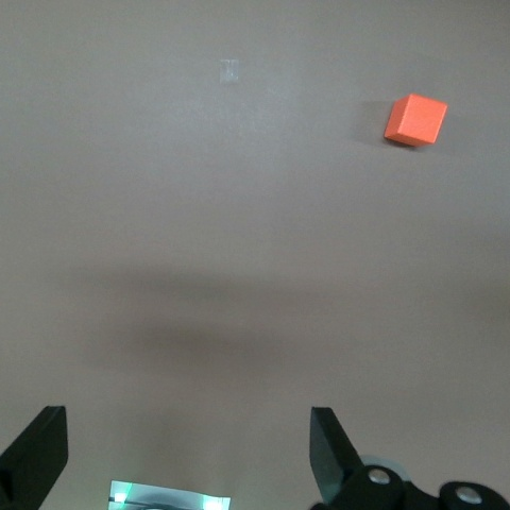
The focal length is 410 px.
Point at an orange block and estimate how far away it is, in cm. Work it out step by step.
Position in the image: (417, 117)
Opposite edges: (391, 112), (439, 128)
Apparent size = √((439 - 391)² + (128 - 112)²) = 51 px
Actual size ≈ 6.2 cm
Depth = focal length · actual size / apparent size = 410 · 6.2 / 51 = 49.8 cm
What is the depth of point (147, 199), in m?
0.58
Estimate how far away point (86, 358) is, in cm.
62.6
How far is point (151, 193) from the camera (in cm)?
57.4
